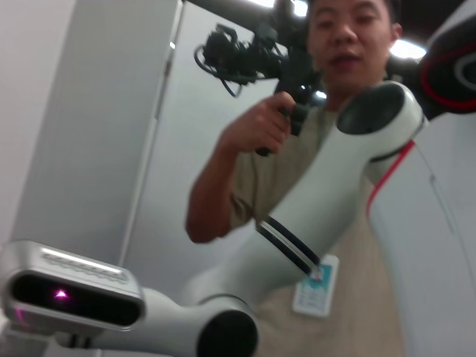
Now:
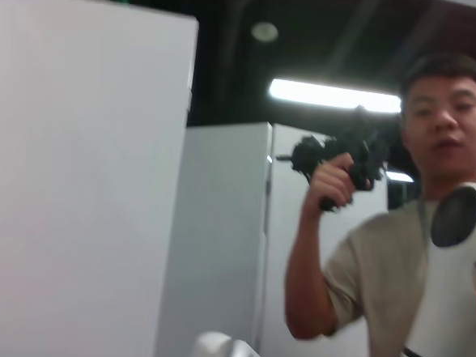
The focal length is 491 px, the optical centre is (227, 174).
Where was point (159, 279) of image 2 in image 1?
[30, 145]
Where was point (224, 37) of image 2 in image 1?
out of view
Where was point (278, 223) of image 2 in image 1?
[172, 109]
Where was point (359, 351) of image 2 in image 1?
[229, 242]
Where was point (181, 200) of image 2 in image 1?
[68, 66]
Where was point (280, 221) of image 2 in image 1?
[174, 108]
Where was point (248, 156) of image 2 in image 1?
[151, 31]
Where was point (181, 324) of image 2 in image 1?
[53, 198]
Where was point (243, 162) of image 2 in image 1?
[144, 36]
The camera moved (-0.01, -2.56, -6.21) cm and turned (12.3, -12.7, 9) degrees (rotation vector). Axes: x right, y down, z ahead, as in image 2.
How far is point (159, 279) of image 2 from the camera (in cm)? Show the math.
Same point in image 1: (30, 145)
Lens distortion: small
Corrected for the turn = (30, 145) rotated by (-12.3, 12.7, -9) degrees = (152, 271)
Disparity in y = 271 - 279 = -8 px, too small to triangulate
Depth by eye ≈ 86.8 cm
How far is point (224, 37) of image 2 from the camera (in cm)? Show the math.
Same point in image 1: out of view, so can't triangulate
Depth by eye ≈ 377.3 cm
